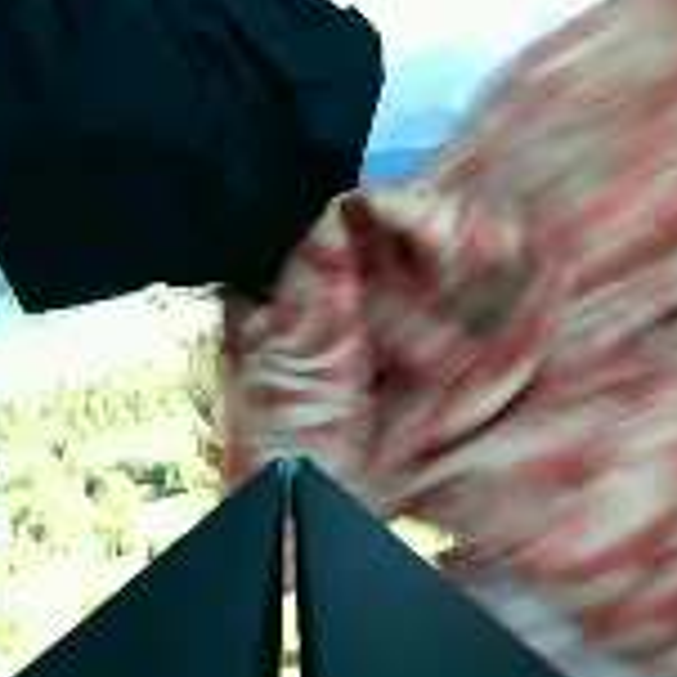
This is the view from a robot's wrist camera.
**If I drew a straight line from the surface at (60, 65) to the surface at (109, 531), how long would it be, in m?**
Straight line: 0.228 m.

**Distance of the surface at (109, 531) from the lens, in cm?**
That's 52.9 cm.

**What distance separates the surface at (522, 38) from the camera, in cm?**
Depth: 66.3 cm.

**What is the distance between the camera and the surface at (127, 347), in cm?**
Looks like 57.6 cm.

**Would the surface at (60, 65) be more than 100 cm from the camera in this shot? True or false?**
false

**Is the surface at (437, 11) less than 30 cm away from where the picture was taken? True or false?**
false

